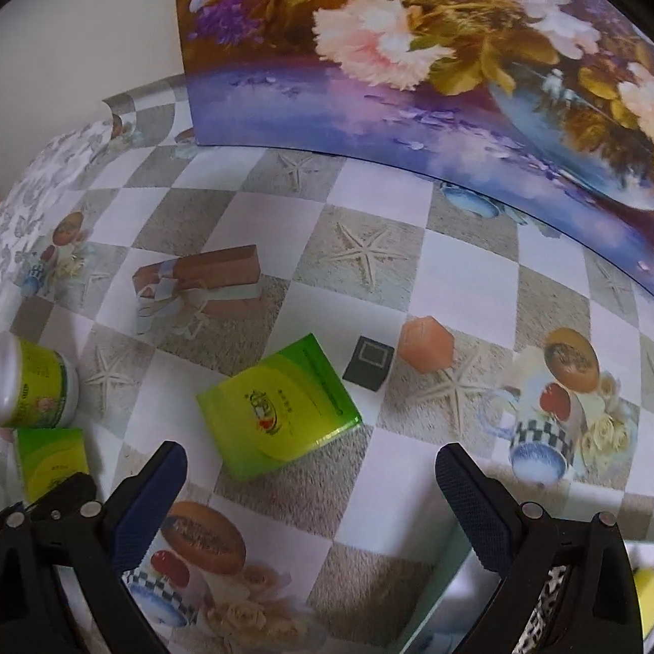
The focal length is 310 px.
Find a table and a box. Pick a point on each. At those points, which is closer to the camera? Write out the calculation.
Table: at (404, 242), depth ≈ 17.2 cm
Box: at (278, 408), depth ≈ 13.1 cm
Depths: 13.1 < 17.2
Closer to the camera: box
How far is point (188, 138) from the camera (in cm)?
23.1
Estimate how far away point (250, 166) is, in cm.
20.5
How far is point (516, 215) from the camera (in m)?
0.171
